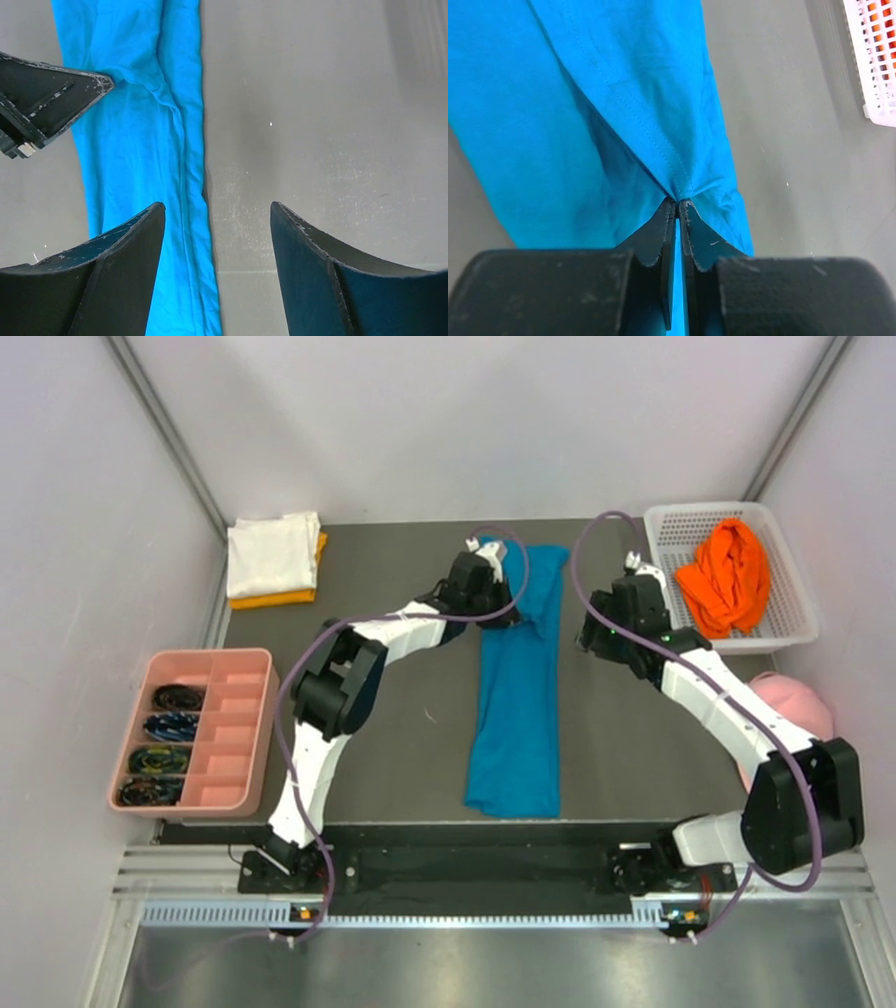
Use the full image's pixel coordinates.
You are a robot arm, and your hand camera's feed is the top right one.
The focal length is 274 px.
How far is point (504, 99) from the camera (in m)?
0.128
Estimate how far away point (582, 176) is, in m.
0.148
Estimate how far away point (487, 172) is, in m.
0.128
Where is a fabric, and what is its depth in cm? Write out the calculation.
Pixel: (623, 119)
Edge pixels: (452, 128), (725, 128)
Span in pixels = 725 - 452 = 273 px
Real span ~ 15.9 cm
Distance = focal length * real span / span in pixels = 274 * 15.9 / 273 = 16.0 cm
